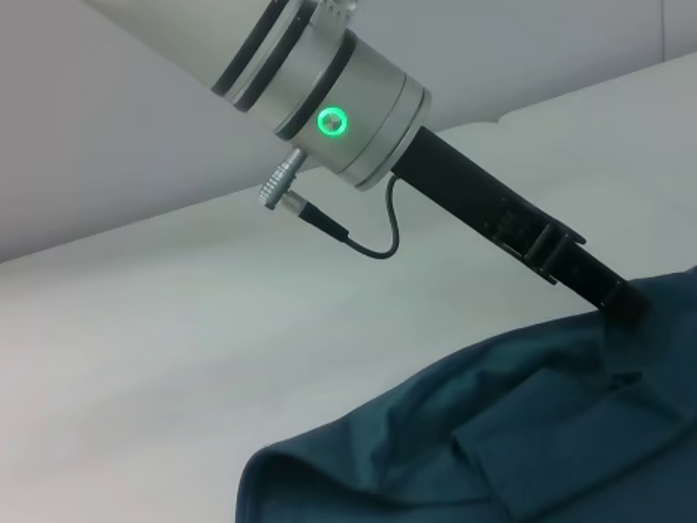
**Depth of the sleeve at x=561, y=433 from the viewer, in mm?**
The sleeve at x=561, y=433 sits about 426 mm away.

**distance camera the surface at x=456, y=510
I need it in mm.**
Roughly 399 mm from the viewpoint.

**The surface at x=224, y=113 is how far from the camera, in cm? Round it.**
79 cm from the camera.

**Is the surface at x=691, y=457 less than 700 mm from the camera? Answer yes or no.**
yes

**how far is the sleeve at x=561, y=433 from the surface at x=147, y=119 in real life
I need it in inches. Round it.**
Somewhere around 19 in.

